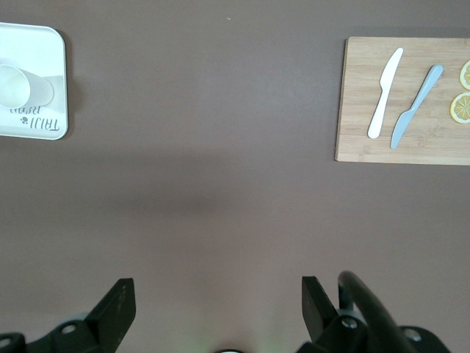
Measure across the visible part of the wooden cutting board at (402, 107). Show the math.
Physical size ≈ 24.0 cm
Endpoints: (402, 163), (404, 38)
Size in the image = √((404 - 402)² + (163 - 38)²) = 125 px
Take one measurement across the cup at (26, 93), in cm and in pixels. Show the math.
Physical size ≈ 6.1 cm
Endpoints: (26, 71), (26, 106)
Size in the image = 106 - 71 = 35 px
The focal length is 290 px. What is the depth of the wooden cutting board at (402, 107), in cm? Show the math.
Depth = focal length · physical size / size in the image = 290 · 24.0 / 125 = 55.7 cm
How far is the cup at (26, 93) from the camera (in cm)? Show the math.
Depth = focal length · physical size / size in the image = 290 · 6.1 / 35 = 50.5 cm
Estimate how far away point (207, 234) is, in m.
0.64
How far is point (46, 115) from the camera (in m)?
0.59
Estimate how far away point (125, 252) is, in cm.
64.9
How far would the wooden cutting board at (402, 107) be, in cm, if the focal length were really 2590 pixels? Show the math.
Depth = focal length · physical size / size in the image = 2590 · 24.0 / 125 = 497.3 cm
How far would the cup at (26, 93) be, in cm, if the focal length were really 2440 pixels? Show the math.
Depth = focal length · physical size / size in the image = 2440 · 6.1 / 35 = 425.3 cm
